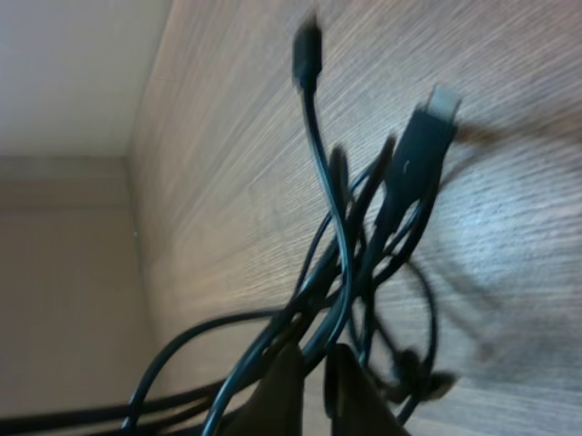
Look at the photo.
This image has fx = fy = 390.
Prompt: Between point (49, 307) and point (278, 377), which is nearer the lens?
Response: point (278, 377)

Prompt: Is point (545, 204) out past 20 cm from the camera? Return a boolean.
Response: false

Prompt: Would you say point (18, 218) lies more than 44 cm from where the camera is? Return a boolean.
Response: true

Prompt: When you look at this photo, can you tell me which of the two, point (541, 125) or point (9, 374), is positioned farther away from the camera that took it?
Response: point (9, 374)

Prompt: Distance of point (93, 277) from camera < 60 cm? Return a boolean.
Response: false

